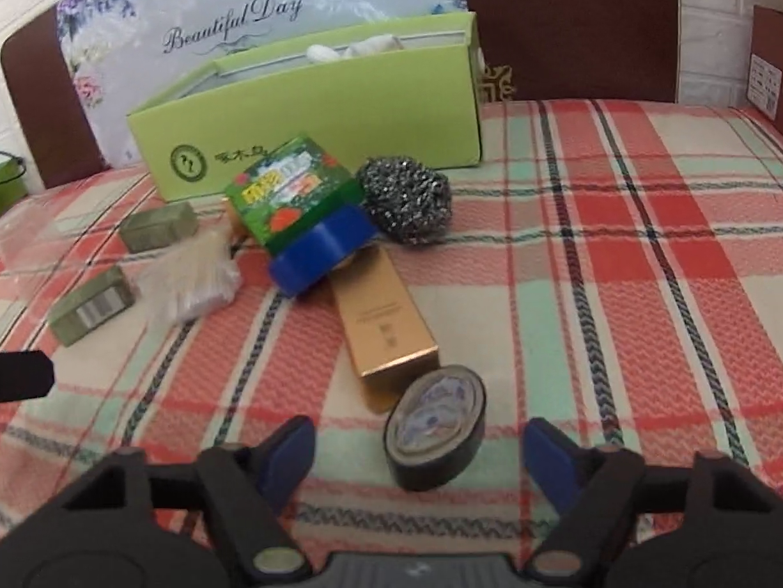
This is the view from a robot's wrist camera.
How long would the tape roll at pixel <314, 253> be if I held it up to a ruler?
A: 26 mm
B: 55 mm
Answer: B
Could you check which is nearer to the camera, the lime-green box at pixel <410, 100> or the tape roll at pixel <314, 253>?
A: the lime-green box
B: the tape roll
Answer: B
